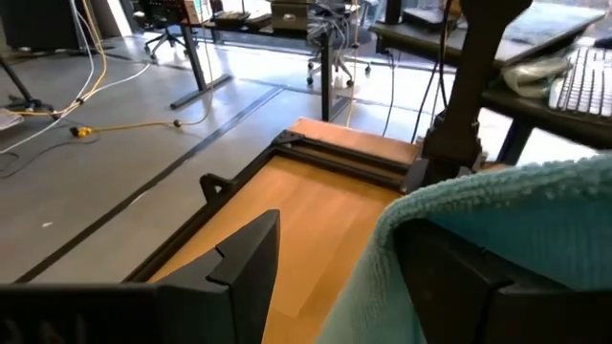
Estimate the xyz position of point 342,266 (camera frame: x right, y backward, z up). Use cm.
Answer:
(5.4, -49.3, -14.6)

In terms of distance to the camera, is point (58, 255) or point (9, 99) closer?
point (58, 255)

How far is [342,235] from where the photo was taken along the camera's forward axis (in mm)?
540

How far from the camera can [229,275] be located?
6.3 centimetres

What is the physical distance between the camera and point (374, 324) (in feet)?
0.367

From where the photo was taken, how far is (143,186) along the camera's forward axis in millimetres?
1970

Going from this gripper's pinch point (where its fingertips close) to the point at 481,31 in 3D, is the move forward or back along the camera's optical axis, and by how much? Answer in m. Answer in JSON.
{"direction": "forward", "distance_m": 0.258}

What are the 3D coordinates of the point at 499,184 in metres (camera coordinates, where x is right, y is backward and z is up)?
(0.051, -0.082, -0.003)

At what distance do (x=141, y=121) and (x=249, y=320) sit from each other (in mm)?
2942

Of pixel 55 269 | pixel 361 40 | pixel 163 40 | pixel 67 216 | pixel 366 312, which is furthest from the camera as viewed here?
pixel 163 40

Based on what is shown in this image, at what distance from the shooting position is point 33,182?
2.073 metres

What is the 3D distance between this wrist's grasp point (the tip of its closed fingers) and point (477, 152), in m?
0.464

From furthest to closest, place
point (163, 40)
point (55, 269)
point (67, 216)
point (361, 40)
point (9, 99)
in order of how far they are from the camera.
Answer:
point (163, 40) → point (9, 99) → point (361, 40) → point (67, 216) → point (55, 269)

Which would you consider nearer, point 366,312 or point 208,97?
point 366,312

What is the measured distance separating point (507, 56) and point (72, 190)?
2.399 metres

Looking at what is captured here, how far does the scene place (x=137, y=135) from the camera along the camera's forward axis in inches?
96.61

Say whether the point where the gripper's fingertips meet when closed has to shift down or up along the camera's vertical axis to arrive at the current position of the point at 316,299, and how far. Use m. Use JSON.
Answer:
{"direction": "down", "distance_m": 0.164}

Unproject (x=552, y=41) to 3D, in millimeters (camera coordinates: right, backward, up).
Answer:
(664, -835, 364)

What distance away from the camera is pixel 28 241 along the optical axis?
1.678 m

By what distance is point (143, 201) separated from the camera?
186.7 cm

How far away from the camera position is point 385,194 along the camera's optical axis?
2.006 feet

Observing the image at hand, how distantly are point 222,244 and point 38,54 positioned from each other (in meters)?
5.493

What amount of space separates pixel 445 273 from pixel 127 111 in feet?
10.581

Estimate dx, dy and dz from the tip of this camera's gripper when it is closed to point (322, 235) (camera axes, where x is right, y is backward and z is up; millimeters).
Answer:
(14, -433, -88)

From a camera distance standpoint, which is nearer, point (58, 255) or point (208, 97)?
point (58, 255)

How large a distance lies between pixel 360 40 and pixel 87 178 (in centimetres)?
221.3

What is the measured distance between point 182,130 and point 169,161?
1.344ft
